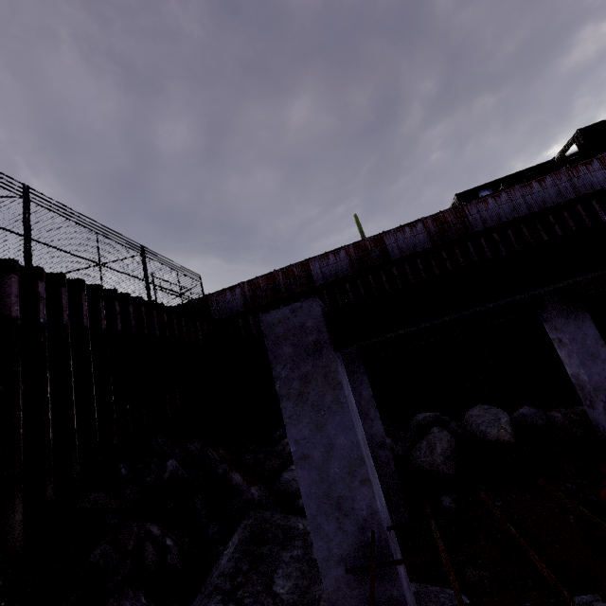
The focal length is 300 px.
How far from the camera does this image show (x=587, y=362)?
6426 millimetres

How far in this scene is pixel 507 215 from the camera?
46.5 feet

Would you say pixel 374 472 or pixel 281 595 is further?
pixel 281 595

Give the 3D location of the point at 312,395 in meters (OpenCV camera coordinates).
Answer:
(0.09, 0.83, 2.72)

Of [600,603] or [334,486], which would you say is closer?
[334,486]

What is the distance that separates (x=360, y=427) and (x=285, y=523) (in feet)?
14.8

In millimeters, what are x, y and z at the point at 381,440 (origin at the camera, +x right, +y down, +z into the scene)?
(1817, 3204, 7047)

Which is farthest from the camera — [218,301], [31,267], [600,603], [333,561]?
[218,301]

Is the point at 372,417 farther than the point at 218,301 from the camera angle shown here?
No

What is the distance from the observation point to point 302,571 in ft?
16.6

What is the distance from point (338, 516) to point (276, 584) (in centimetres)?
360

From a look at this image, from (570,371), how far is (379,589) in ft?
23.5

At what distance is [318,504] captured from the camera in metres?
2.53

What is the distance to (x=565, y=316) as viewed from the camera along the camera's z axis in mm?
6688

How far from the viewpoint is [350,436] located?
258 cm

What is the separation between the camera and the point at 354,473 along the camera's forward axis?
2.51 m

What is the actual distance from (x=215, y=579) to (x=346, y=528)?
12.5 ft

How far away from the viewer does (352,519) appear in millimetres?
2447

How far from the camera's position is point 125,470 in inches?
265

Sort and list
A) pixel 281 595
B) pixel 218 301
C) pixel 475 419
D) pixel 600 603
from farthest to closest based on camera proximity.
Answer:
1. pixel 218 301
2. pixel 475 419
3. pixel 281 595
4. pixel 600 603

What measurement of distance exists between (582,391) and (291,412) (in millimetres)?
7460

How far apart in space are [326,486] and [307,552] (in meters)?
4.13

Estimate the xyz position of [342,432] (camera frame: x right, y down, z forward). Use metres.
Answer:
(0.34, 1.11, 2.60)
